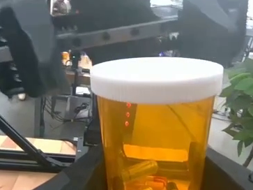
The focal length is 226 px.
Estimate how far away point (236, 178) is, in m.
0.069
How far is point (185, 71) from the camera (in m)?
0.075
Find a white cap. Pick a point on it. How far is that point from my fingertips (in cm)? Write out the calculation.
Where the fingertips would meet: pixel (148, 158), depth ≈ 10.9 cm
White cap: pixel (156, 78), depth ≈ 6.9 cm
Ahead = object depth - fingertip depth = 6.9 - 10.9 = -4.0 cm
Right of the fingertips ≈ -0.1 cm
Down from the fingertips ≈ -3.1 cm
Straight-line distance = √(ahead² + right² + down²) = √((-4.0)² + (-0.1)² + (-3.1)²) = 5.1 cm
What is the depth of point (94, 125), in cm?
63.1
